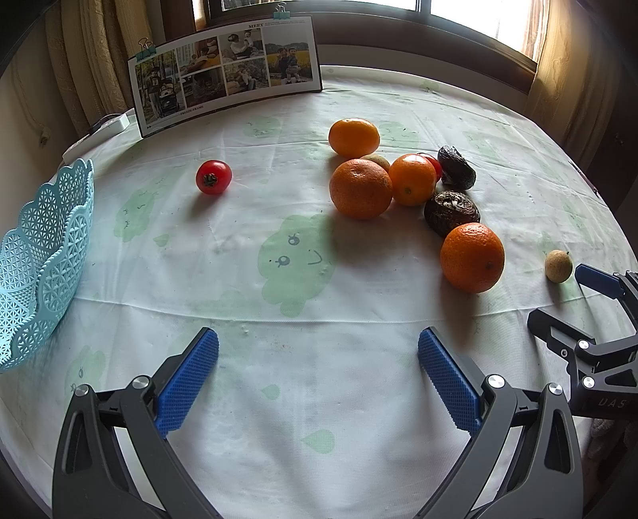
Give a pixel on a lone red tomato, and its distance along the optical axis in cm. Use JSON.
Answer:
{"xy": [213, 177], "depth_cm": 16.0}

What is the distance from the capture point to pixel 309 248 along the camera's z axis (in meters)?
0.142

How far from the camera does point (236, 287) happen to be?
0.129m

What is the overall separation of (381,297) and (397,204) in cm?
7.5

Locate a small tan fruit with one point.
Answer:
(558,266)

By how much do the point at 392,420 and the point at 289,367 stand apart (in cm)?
5.4

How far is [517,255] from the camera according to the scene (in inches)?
5.52

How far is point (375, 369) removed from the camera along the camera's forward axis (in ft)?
0.342

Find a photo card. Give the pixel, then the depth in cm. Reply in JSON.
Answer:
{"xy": [227, 72], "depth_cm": 26.1}

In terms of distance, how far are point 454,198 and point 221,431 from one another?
18.5cm

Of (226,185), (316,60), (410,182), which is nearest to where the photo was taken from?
(410,182)

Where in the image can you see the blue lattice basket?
[44,260]

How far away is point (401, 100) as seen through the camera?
0.303 m

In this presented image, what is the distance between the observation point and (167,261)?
0.139 metres

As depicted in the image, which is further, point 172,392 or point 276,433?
point 276,433

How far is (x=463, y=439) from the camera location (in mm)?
79

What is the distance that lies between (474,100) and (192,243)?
57.9cm

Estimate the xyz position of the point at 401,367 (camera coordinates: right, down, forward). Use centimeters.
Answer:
(4.0, 5.1, 10.4)

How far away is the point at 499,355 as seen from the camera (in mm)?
102

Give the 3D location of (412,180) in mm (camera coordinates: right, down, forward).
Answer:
(61, -51, 141)

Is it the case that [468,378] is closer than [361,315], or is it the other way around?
[468,378]
